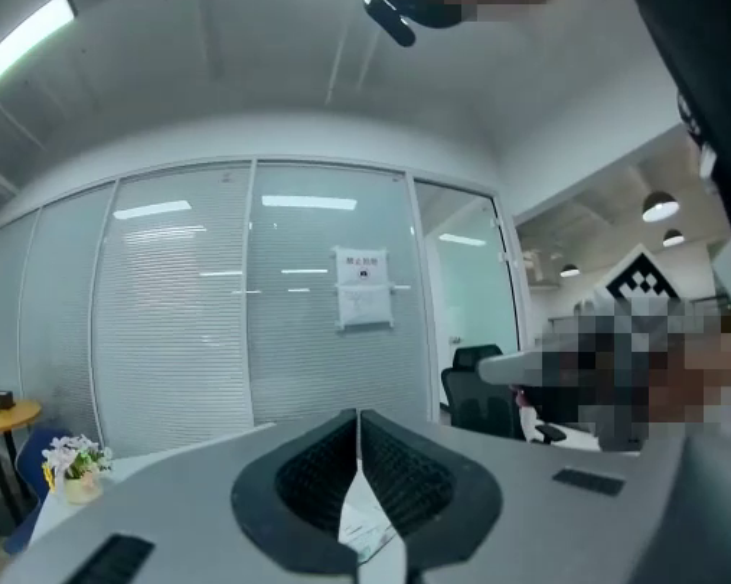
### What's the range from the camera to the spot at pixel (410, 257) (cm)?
I'd say 144.2 cm.

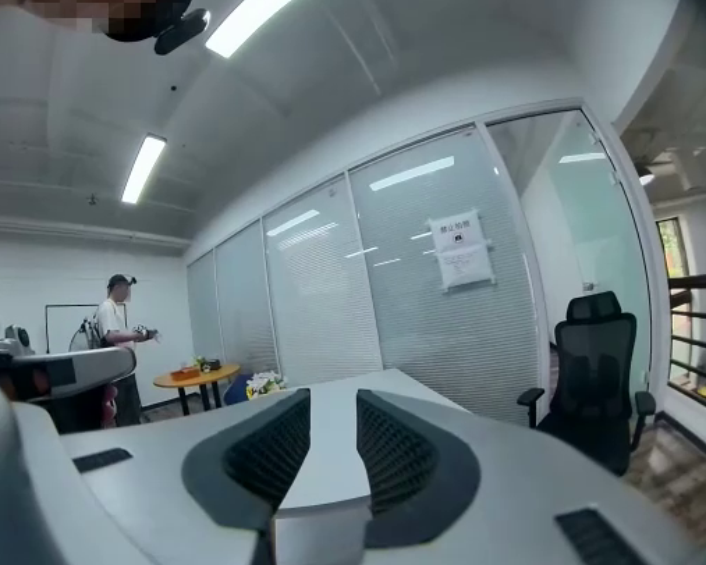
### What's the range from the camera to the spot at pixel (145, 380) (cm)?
I'd say 245.0 cm.

